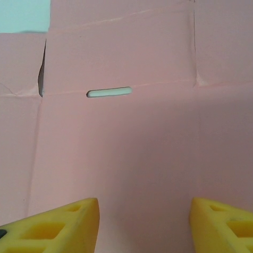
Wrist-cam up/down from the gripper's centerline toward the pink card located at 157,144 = up
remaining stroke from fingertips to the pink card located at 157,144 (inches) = 0.8
